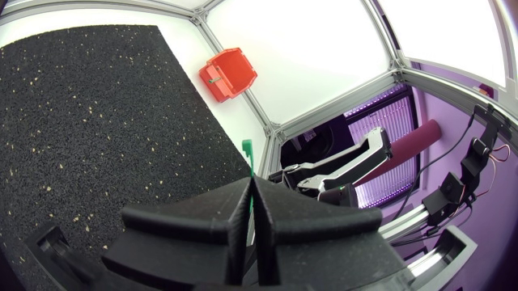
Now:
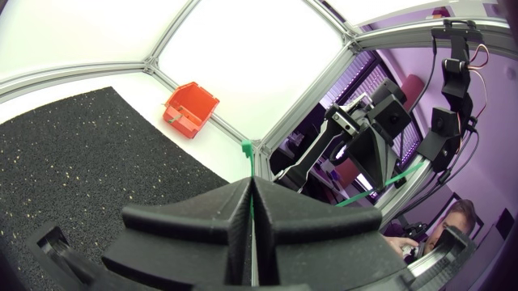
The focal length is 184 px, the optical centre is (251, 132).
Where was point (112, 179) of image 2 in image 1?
[138, 125]
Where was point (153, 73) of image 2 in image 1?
[199, 24]
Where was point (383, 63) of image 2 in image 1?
[412, 97]
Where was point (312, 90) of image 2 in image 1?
[343, 99]
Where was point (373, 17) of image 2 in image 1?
[426, 59]
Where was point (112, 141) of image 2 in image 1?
[147, 84]
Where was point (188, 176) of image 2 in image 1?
[211, 141]
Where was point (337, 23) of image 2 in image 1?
[391, 47]
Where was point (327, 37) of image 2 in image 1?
[377, 56]
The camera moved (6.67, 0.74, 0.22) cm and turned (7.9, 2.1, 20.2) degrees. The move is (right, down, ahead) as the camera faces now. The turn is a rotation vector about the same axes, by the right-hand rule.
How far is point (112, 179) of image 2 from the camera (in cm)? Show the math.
Match in image 1: (138, 125)
Lens distortion: too large to triangulate
Estimated depth ≈ 26.3 cm
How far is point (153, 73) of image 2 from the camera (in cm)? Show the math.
Match in image 1: (199, 24)
Lens distortion: too large to triangulate
Estimated depth ≈ 77.7 cm
